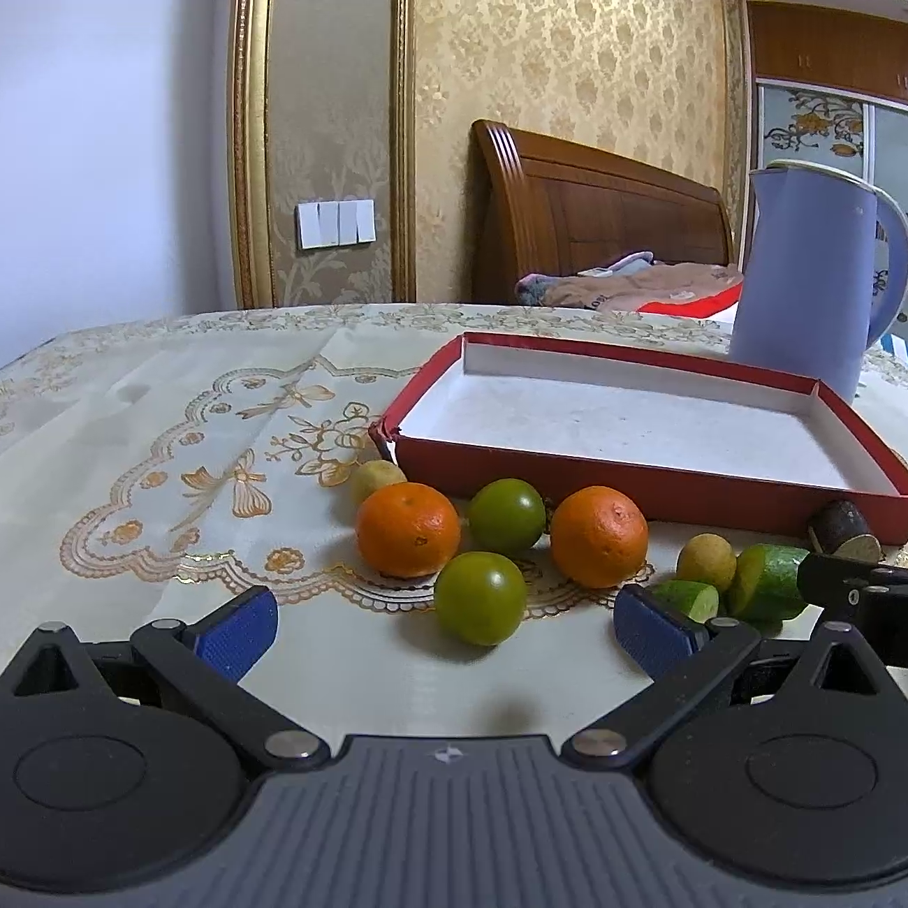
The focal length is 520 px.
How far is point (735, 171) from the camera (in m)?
2.286
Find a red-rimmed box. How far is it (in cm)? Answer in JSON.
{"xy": [714, 443], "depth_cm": 32.8}
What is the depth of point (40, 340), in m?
0.677
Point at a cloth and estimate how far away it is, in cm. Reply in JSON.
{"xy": [131, 474], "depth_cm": 28.4}
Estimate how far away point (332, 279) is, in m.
0.978
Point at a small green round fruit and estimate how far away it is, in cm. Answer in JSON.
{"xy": [480, 591], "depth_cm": 17.8}
